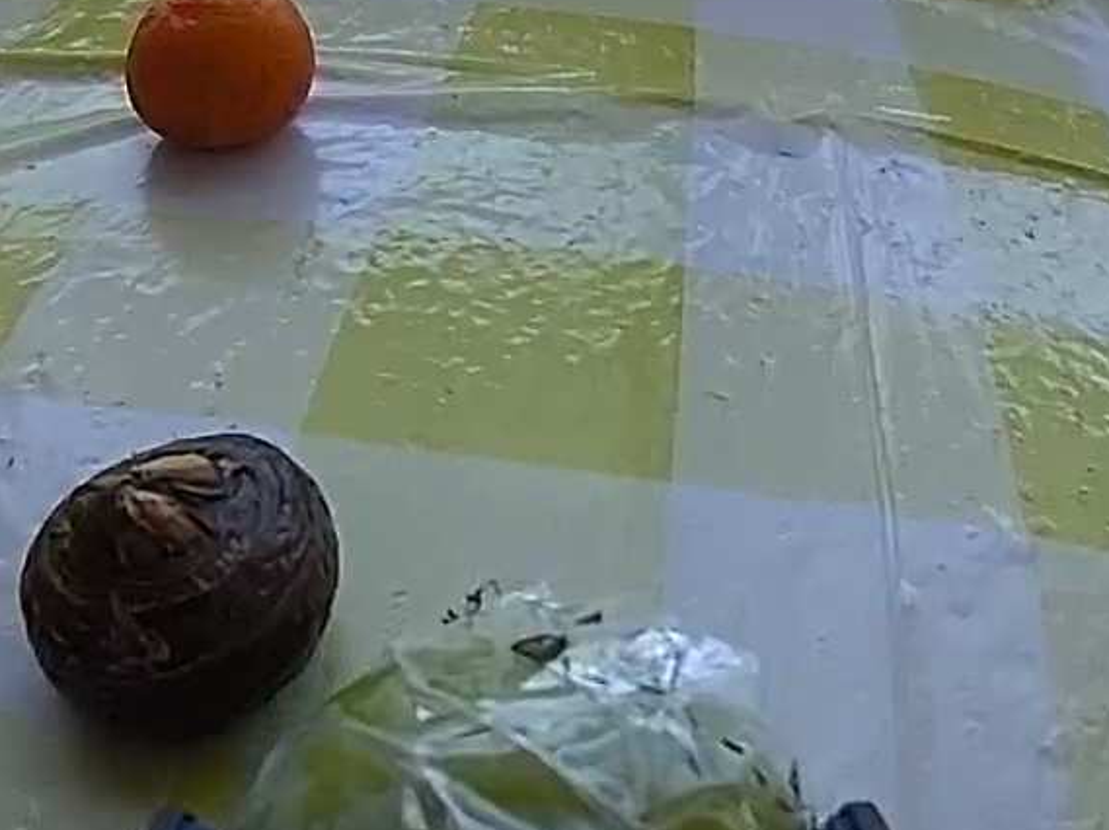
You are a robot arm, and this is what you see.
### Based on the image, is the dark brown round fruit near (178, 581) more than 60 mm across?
No

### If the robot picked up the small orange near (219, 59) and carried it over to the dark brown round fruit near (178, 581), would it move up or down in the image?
Down

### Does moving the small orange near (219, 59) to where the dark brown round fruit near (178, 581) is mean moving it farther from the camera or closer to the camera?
Closer

